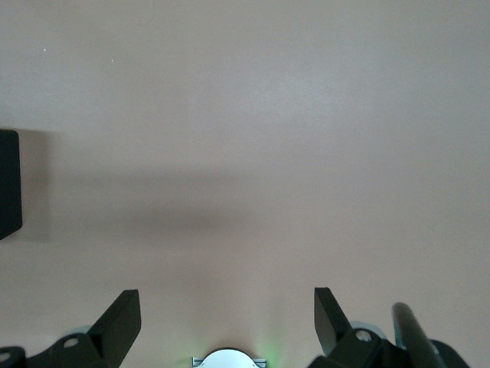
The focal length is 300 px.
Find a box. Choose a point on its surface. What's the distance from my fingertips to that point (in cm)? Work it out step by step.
Where the fingertips would meet: at (227, 293), depth ≈ 16.4 cm
Box: at (7, 185), depth ≈ 60.3 cm
Forward = object depth − fingertip depth = 60.3 − 16.4 = 43.9 cm
Right of the fingertips ≈ -48.2 cm
Down from the fingertips ≈ -6.0 cm
Total distance = √(forward² + right² + down²) = √(43.9² + (-48.2)² + (-6.0)²) = 65.5 cm
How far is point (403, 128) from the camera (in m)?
0.62
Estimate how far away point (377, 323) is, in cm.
71.1
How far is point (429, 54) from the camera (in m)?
0.59
